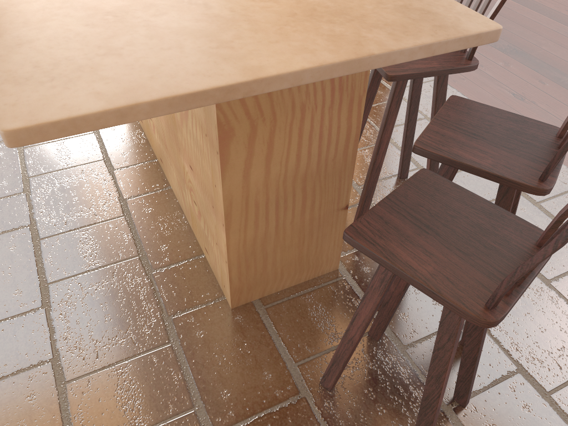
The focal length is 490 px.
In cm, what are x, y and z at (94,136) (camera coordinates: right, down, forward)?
(-116, -47, 302)

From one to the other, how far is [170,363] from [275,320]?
18.0 inches

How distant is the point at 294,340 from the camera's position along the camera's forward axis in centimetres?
201

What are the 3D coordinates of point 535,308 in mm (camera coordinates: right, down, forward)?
(1107, 421, 2164)

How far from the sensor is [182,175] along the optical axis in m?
2.26

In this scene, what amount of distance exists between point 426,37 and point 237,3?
0.51 m

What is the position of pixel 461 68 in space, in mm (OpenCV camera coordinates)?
(711, -580, 1973)

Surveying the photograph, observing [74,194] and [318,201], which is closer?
[318,201]

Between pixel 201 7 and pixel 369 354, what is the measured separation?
4.65 feet

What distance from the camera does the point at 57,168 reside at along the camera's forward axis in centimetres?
278

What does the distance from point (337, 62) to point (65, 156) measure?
225 cm

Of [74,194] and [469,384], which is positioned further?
[74,194]

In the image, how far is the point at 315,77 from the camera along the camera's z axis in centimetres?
109

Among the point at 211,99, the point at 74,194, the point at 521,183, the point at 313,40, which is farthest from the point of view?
the point at 74,194

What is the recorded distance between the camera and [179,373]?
1.89 m

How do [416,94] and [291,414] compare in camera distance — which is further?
[416,94]

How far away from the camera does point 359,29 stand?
1227 millimetres

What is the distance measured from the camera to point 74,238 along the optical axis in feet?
7.85

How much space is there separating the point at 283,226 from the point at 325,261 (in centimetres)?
39

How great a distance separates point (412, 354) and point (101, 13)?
5.35 ft

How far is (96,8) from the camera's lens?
1.28 meters

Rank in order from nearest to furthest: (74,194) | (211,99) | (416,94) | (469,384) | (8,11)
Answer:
(211,99), (8,11), (469,384), (416,94), (74,194)

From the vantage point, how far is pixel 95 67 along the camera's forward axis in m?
1.04
